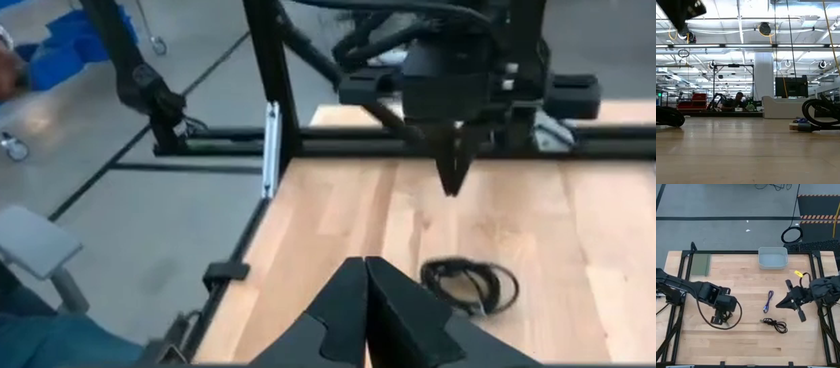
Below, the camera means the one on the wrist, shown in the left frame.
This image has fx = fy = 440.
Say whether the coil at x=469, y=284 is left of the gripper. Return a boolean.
false
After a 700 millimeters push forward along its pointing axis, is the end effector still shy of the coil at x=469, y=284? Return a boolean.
false
